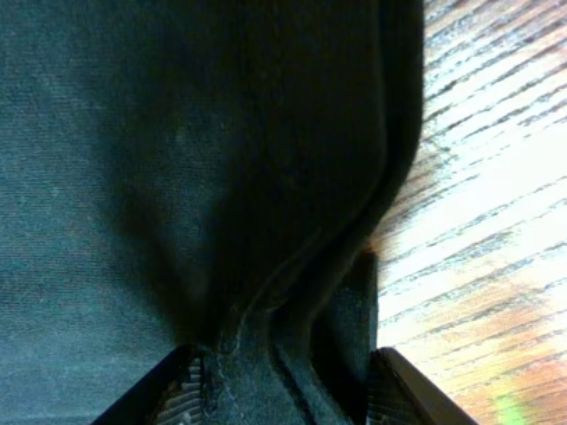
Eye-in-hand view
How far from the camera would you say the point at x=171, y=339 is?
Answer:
About 10.3 cm.
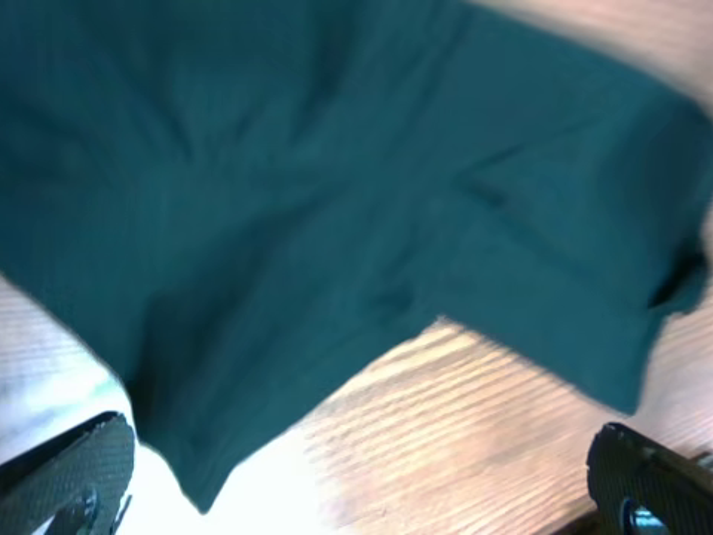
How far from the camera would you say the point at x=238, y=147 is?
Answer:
About 20.4 cm.
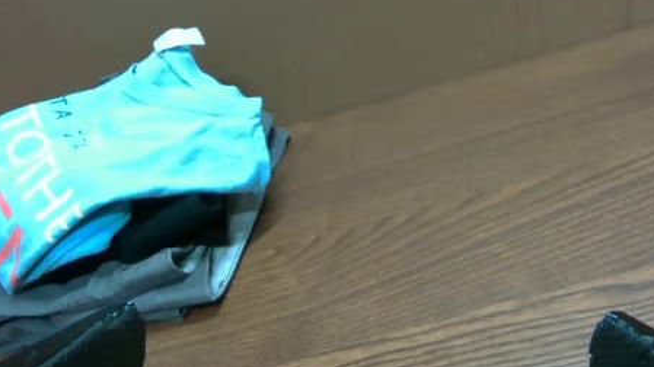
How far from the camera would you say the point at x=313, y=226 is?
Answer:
About 42.3 cm.
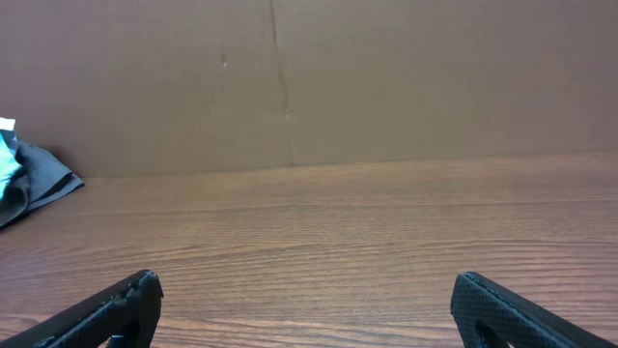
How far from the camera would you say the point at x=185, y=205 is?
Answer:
About 55.1 cm.
